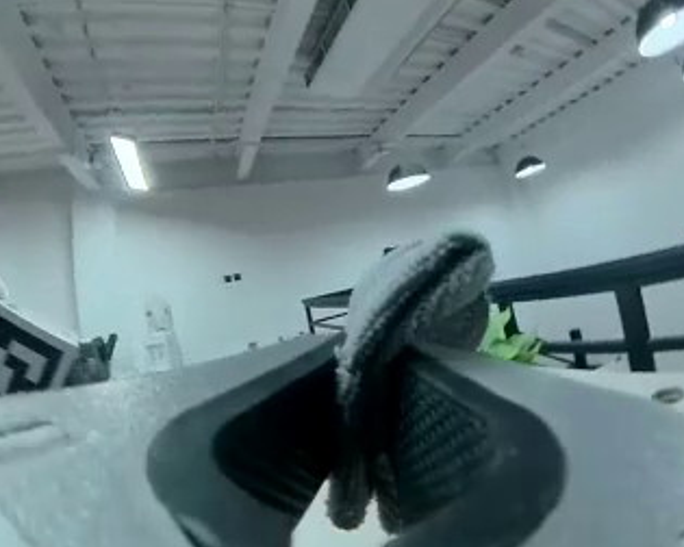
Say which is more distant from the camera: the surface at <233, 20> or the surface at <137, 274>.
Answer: the surface at <137, 274>
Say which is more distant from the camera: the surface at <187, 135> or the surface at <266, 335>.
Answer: the surface at <266, 335>
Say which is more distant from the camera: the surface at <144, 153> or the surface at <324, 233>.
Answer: the surface at <324, 233>
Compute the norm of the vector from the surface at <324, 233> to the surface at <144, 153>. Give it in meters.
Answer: approximately 2.64 meters
